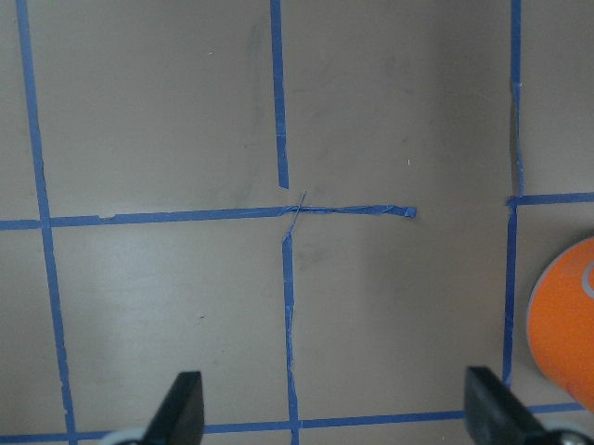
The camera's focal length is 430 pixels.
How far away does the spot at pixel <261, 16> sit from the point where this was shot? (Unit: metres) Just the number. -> 0.418
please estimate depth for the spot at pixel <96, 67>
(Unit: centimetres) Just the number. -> 42.0
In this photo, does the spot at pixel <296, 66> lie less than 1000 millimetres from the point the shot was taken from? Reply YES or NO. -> YES
